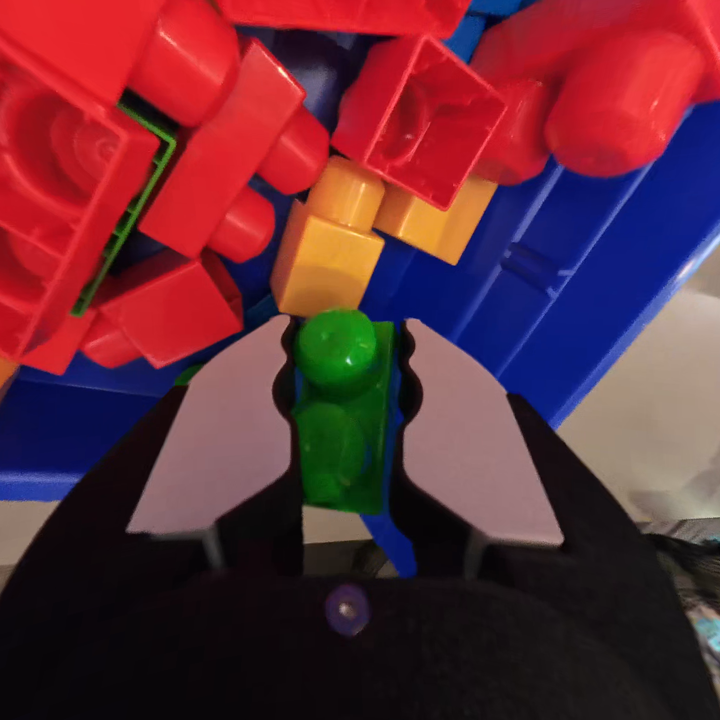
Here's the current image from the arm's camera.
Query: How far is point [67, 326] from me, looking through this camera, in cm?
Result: 12.3 centimeters
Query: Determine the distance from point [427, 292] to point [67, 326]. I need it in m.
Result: 0.139 meters
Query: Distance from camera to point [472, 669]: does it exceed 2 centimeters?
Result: yes
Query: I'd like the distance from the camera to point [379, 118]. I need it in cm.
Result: 9.7 centimeters
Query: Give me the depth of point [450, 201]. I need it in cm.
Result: 10.8 centimeters
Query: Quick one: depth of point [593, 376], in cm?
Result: 11.4 centimeters
